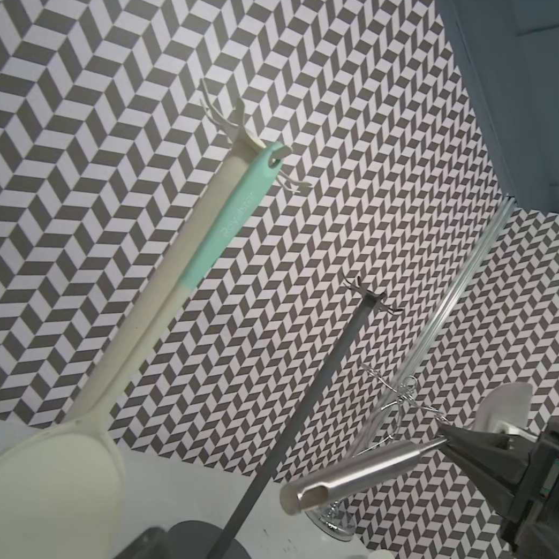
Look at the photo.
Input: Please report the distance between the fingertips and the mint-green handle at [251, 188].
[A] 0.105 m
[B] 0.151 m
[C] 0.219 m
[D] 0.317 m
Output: [C] 0.219 m
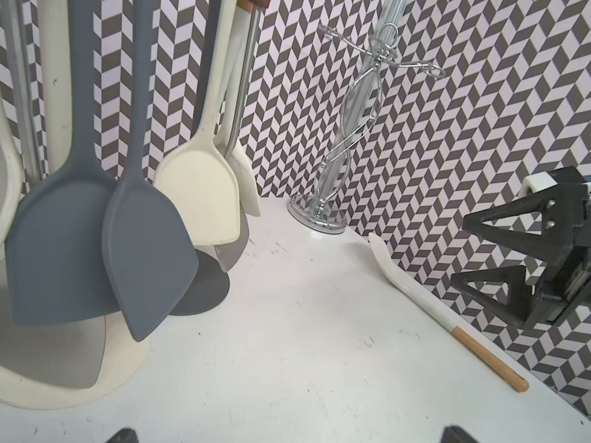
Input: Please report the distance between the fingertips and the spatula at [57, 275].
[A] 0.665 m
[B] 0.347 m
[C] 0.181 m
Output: [C] 0.181 m
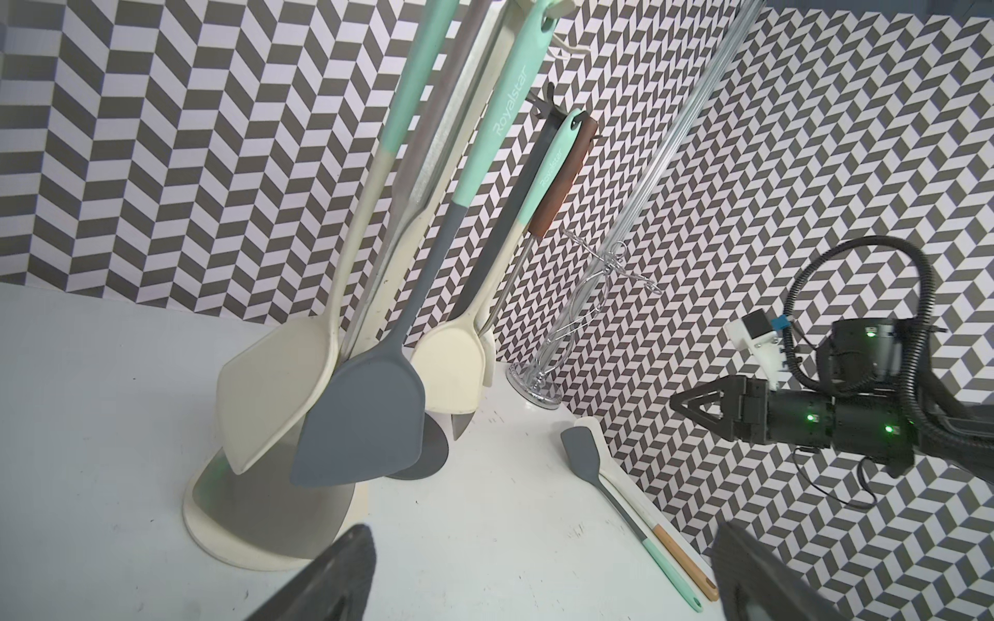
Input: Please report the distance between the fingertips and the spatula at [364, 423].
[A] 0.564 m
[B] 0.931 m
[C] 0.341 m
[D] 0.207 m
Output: [D] 0.207 m
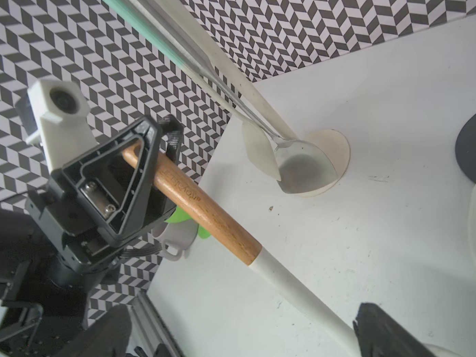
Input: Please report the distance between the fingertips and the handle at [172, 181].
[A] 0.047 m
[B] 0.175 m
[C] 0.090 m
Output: [C] 0.090 m
